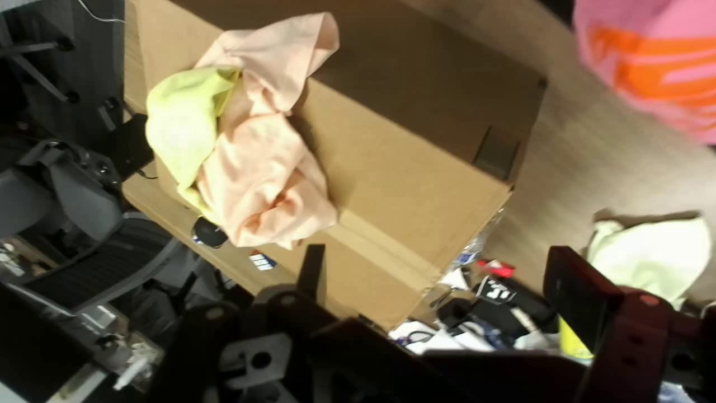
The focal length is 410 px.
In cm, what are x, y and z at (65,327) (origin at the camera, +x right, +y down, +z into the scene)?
(-207.2, 86.8, 289.1)

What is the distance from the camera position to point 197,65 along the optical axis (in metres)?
0.461

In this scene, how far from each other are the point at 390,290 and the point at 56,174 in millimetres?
2202

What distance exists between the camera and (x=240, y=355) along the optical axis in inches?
4.28

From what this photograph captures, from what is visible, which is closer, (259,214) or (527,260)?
(259,214)

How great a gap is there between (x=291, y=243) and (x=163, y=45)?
303 mm

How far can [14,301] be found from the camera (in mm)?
2799

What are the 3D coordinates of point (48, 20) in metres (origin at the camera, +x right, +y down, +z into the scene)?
(-1.739, -1.028, 2.300)

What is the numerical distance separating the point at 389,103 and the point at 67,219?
2.818 metres

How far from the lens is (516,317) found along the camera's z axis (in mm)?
871

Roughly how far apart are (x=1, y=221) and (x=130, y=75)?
175.0 centimetres

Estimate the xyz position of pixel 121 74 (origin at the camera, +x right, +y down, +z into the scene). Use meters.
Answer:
(-1.340, -0.731, 2.313)

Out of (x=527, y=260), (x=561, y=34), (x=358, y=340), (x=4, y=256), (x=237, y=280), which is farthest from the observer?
(x=4, y=256)

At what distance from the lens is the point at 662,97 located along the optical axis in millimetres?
230

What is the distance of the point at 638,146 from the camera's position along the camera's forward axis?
0.571 metres

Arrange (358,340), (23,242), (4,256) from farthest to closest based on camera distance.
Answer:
(4,256), (23,242), (358,340)

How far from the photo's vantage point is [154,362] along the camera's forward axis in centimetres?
273.1

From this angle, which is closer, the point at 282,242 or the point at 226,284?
the point at 282,242

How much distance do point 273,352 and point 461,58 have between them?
1.650 feet

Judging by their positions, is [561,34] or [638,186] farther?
[638,186]

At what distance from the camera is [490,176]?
398mm

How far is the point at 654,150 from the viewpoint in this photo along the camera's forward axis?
566mm

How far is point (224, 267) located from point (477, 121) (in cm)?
118.1
